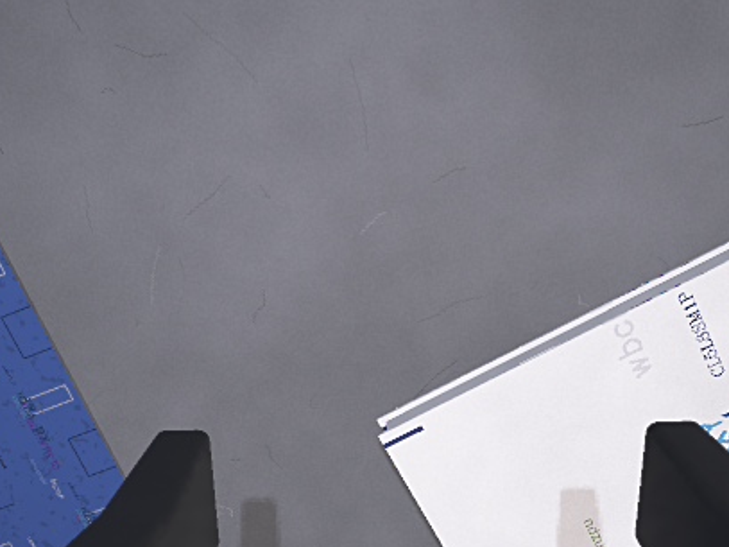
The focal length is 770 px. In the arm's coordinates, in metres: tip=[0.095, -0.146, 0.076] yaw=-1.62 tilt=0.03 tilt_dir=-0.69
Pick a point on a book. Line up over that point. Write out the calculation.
Book: pixel (719, 352)
Spot straight below the gripper: (398, 344)
Offset right in the picture ≈ 0.082 m
Offset up in the picture ≈ 0.000 m
Picture right, in the arm's axes = (cos(yaw), sin(yaw)) = (cos(-1.62), sin(-1.62)) = (-0.049, -0.999)
Picture up, in the arm's axes = (-sin(yaw), cos(yaw)) = (0.999, -0.049)
Move = offset right × picture right + offset up × picture up = 0.082 × (-0.049, -0.999) + 0.000 × (0.999, -0.049) = (-0.004, -0.082) m
Target = tip + move = (0.095, -0.146) + (-0.004, -0.082) = (0.091, -0.228) m
Length of the move = √((-0.004)² + (-0.082)²) = 0.082 m
Lined up already (within 0.02 m)? 0.082 ≥ 0.02, so no
